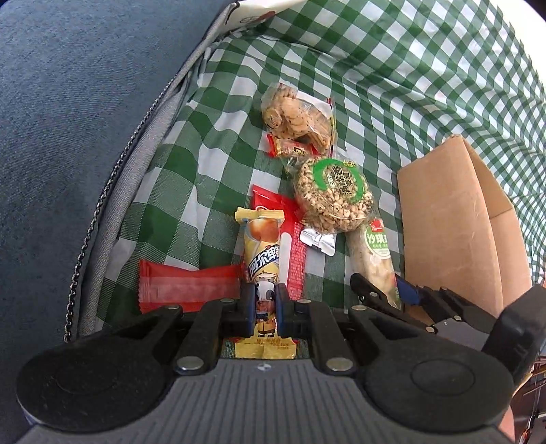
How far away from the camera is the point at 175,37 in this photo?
0.481 ft

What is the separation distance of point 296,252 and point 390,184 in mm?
224

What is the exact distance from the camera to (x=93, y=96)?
85mm

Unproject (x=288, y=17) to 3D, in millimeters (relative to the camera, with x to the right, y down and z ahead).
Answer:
(39, -365, 327)

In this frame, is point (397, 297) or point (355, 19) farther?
point (355, 19)

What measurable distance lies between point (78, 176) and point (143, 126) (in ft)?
0.35

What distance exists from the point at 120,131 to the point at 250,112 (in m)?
0.17

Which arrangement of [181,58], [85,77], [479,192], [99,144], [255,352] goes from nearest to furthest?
[85,77] → [99,144] → [255,352] → [181,58] → [479,192]

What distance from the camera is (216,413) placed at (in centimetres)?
4.2

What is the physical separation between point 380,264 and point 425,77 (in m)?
0.42

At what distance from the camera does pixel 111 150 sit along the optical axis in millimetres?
132

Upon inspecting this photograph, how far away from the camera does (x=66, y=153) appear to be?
8.0 cm

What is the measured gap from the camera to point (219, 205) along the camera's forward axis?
216 millimetres

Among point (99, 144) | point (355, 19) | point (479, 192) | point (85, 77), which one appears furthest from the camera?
point (355, 19)

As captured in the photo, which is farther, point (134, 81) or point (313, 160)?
point (313, 160)

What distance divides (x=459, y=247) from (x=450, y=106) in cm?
40.0

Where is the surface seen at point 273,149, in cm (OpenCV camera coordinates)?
(0.7, -8.1, 25.6)

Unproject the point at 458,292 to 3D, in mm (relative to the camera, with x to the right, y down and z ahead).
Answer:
(205, 70, 207)

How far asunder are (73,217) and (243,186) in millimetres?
156

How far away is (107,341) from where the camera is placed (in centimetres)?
6.0

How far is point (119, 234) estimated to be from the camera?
0.15m

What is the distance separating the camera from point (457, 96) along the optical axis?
39.6cm
